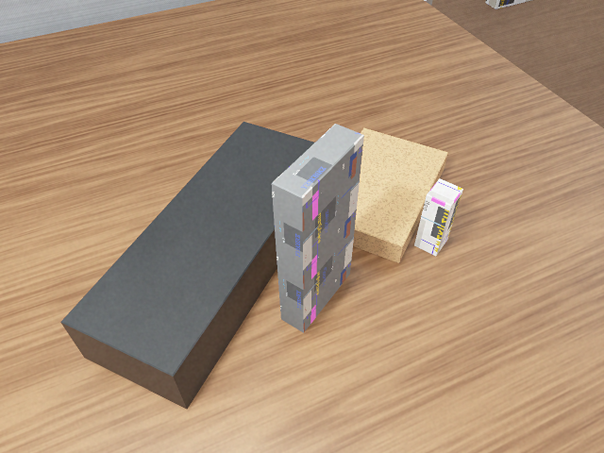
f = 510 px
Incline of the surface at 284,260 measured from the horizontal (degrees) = 90
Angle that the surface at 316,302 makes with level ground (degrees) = 90
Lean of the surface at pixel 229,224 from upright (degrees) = 90
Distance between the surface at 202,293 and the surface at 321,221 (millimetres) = 101
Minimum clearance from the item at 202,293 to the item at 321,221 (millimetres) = 26
